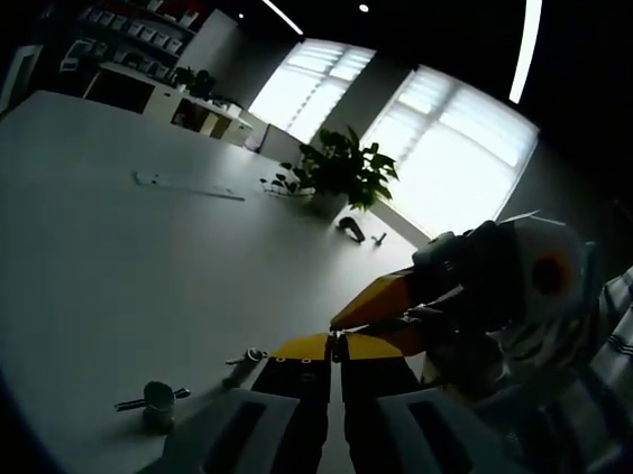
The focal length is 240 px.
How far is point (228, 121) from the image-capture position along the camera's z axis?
2729 mm

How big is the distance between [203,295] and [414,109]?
2.95 meters

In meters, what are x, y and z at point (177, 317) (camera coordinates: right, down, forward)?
(-0.148, 0.086, 0.211)

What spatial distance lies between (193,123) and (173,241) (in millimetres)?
3902

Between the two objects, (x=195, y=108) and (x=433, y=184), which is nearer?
(x=433, y=184)

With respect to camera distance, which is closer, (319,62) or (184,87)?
(184,87)

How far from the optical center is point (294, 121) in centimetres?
329.1

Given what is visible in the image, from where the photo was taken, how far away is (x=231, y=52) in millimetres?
3823

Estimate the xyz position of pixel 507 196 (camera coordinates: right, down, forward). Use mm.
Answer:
(1976, -411, 1857)

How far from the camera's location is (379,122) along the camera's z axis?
8.499ft

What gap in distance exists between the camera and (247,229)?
47.6cm

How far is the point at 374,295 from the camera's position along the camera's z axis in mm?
124

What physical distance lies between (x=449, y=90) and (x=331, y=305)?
2.99m

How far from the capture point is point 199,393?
156mm

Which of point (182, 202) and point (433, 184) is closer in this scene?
point (182, 202)

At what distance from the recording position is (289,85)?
11.094 feet

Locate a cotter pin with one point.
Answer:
(128, 406)

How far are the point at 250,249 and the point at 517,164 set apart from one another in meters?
2.76
